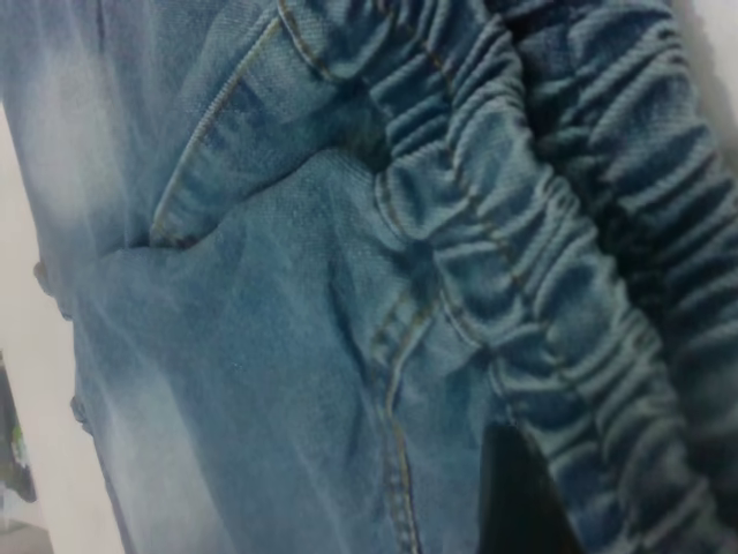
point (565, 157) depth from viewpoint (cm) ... 13.5
